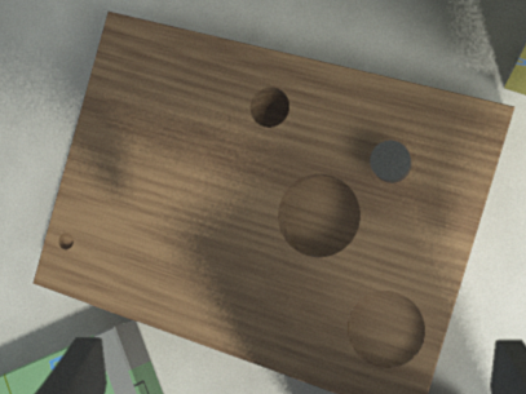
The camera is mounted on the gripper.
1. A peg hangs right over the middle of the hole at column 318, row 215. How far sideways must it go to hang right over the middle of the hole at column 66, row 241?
0.089 meters
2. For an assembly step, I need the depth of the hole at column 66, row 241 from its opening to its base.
0.003 meters
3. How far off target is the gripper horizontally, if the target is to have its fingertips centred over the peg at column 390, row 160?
0.052 meters
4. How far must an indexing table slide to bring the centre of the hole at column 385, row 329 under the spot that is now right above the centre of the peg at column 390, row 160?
0.051 meters
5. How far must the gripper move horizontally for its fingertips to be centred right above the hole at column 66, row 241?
0.098 meters
